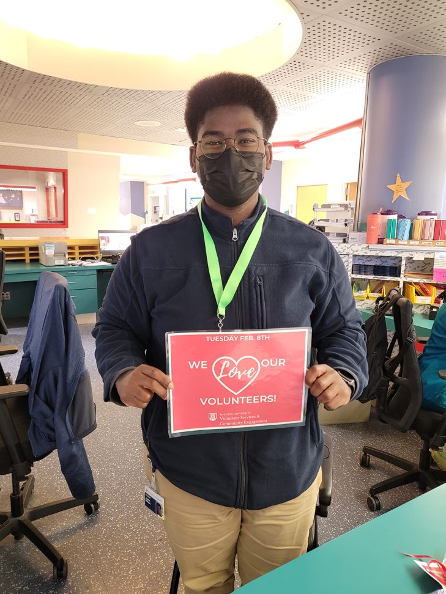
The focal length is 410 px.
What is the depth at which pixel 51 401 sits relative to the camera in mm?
1652

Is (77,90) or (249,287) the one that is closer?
(249,287)

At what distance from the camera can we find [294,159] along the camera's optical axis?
34.2 feet

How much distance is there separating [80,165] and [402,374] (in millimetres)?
6683

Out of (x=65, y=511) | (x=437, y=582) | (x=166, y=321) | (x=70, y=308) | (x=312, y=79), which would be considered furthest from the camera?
(x=312, y=79)

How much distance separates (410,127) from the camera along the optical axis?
348 cm

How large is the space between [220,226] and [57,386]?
107 centimetres

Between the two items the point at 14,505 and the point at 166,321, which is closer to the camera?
the point at 166,321

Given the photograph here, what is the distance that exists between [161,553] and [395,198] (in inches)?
129

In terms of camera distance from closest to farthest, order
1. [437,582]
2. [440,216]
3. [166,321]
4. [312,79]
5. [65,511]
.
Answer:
[437,582] < [166,321] < [65,511] < [440,216] < [312,79]

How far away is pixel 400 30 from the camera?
10.2 feet

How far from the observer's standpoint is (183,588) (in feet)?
5.37

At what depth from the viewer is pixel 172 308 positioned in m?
0.93

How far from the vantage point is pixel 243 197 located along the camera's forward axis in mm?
972

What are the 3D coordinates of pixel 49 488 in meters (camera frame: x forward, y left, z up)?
(2.22, 0.95, -1.05)

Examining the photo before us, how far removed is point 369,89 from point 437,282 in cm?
198

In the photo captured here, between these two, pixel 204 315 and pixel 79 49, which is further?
pixel 79 49

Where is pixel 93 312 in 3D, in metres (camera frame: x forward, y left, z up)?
(5.73, 1.83, -0.22)

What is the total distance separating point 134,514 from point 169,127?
5594 millimetres

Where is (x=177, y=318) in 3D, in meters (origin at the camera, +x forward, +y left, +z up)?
(0.93, 0.10, -0.05)

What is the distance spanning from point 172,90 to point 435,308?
11.4 feet

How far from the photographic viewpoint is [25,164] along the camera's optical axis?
6592mm

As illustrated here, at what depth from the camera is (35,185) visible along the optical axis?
6.73 metres
